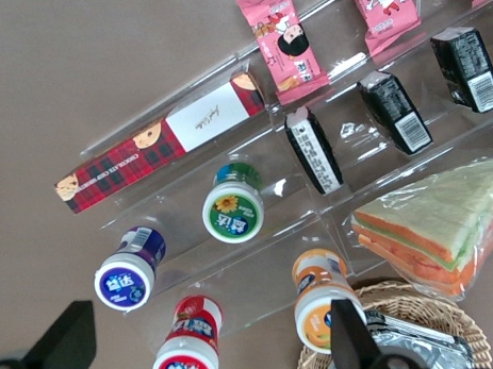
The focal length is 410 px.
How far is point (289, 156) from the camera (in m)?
0.489
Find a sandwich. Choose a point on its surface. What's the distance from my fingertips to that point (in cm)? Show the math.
Where the fingertips would meet: at (216, 304), depth ≈ 15.5 cm
Sandwich: at (434, 227), depth ≈ 29.2 cm
Ahead = object depth - fingertip depth = 29.2 - 15.5 = 13.7 cm
Right of the fingertips ≈ 14.8 cm
Down from the fingertips ≈ -0.8 cm
Total distance = sqrt(ahead^2 + right^2 + down^2) = sqrt(13.7^2 + 14.8^2 + (-0.8)^2) = 20.2 cm
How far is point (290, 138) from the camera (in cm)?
37.3
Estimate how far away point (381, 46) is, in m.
0.429
